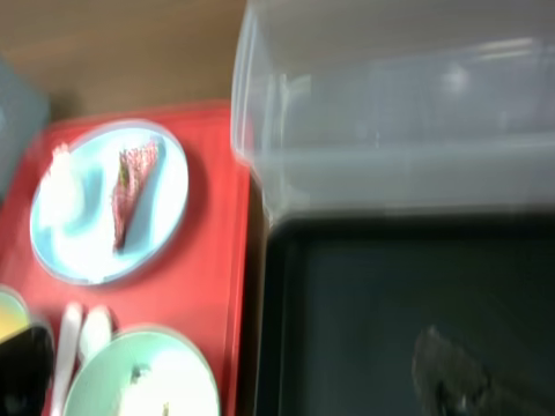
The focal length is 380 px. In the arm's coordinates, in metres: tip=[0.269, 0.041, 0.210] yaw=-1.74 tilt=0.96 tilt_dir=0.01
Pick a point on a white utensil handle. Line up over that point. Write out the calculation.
White utensil handle: at (72, 313)
Going straight down, the gripper lands at: (305, 391)
Gap right in the image ~ -0.214 m
Gap up in the image ~ 0.068 m
Image right, in the arm's axes = (cos(yaw), sin(yaw)) = (cos(-1.74), sin(-1.74)) = (-0.168, -0.986)
Image up, in the arm's axes = (-sin(yaw), cos(yaw)) = (0.986, -0.168)
Move = gap right * image right + gap up * image up = -0.214 * (-0.168, -0.986) + 0.068 * (0.986, -0.168) = (0.103, 0.200) m
Goal = tip + move = (0.269, 0.041) + (0.103, 0.200) = (0.372, 0.241) m
Distance to move = sqrt(0.103**2 + 0.200**2) = 0.225 m
Lined up before moving (within 0.02 m)? 0.225 >= 0.02, so no
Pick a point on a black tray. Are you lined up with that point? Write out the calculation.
Black tray: at (491, 277)
Going straight down, the gripper lands at: (305, 391)
Gap right in the image ~ 0.145 m
Gap up in the image ~ 0.074 m
Image right, in the arm's axes = (cos(yaw), sin(yaw)) = (cos(-1.74), sin(-1.74)) = (-0.168, -0.986)
Image up, in the arm's axes = (-sin(yaw), cos(yaw)) = (0.986, -0.168)
Move = gap right * image right + gap up * image up = 0.145 * (-0.168, -0.986) + 0.074 * (0.986, -0.168) = (0.049, -0.155) m
Goal = tip + move = (0.269, 0.041) + (0.049, -0.155) = (0.318, -0.114) m
Distance to move = sqrt(0.049**2 + (-0.155)**2) = 0.163 m
Lined up (within 0.02 m)? 0.163 >= 0.02, so no
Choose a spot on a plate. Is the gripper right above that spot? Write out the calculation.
Plate: at (72, 246)
Going straight down, the gripper lands at: (305, 391)
Gap right in the image ~ -0.231 m
Gap up in the image ~ 0.138 m
Image right, in the arm's axes = (cos(yaw), sin(yaw)) = (cos(-1.74), sin(-1.74)) = (-0.168, -0.986)
Image up, in the arm's axes = (-sin(yaw), cos(yaw)) = (0.986, -0.168)
Move = gap right * image right + gap up * image up = -0.231 * (-0.168, -0.986) + 0.138 * (0.986, -0.168) = (0.175, 0.205) m
Goal = tip + move = (0.269, 0.041) + (0.175, 0.205) = (0.444, 0.246) m
Distance to move = sqrt(0.175**2 + 0.205**2) = 0.270 m
Lined up (within 0.02 m)? 0.270 >= 0.02, so no
